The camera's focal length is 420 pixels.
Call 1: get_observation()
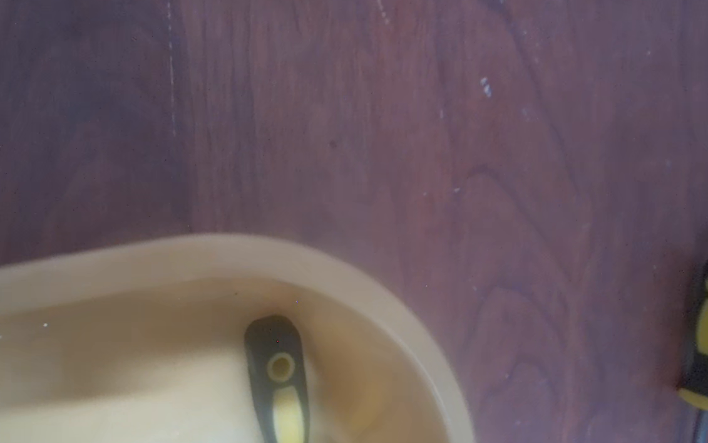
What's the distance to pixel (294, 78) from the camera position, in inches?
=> As far as I can tell, pixel (294, 78) is 5.2 in from the camera.
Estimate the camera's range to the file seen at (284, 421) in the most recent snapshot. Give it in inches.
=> From the lens, the file seen at (284, 421) in the most recent snapshot is about 4.5 in away.
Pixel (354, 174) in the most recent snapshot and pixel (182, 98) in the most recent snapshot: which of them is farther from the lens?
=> Comparing pixel (354, 174) in the most recent snapshot with pixel (182, 98) in the most recent snapshot, the object at greater depth is pixel (354, 174) in the most recent snapshot.
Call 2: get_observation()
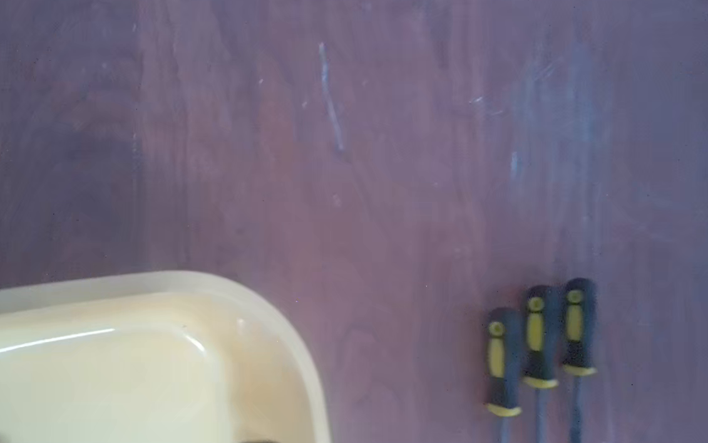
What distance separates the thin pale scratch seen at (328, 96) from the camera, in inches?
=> The thin pale scratch seen at (328, 96) sits 9.3 in from the camera.
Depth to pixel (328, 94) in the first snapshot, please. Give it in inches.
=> In camera coordinates, pixel (328, 94) in the first snapshot has a depth of 5.4 in.
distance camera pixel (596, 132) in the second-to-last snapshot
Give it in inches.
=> The camera is separated from pixel (596, 132) in the second-to-last snapshot by 7.2 in.
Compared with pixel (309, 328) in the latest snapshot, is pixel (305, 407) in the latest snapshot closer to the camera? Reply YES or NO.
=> YES.
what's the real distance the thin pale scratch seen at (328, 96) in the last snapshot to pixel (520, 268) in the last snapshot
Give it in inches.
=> The thin pale scratch seen at (328, 96) in the last snapshot and pixel (520, 268) in the last snapshot are 6.6 in apart.
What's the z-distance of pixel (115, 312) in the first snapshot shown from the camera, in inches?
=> Measured from the camera, pixel (115, 312) in the first snapshot shown is 4.2 in away.
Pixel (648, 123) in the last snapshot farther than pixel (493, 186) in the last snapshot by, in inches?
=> Relative to the camera, pixel (648, 123) in the last snapshot is deeper than pixel (493, 186) in the last snapshot by 4.5 in.
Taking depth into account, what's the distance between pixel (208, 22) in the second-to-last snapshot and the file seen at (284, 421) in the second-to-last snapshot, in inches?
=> Straight-line distance, pixel (208, 22) in the second-to-last snapshot to the file seen at (284, 421) in the second-to-last snapshot: 4.3 in.
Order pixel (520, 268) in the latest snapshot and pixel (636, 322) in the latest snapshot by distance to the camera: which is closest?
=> From the camera's viewpoint, the closer of pixel (520, 268) in the latest snapshot and pixel (636, 322) in the latest snapshot is pixel (520, 268) in the latest snapshot.
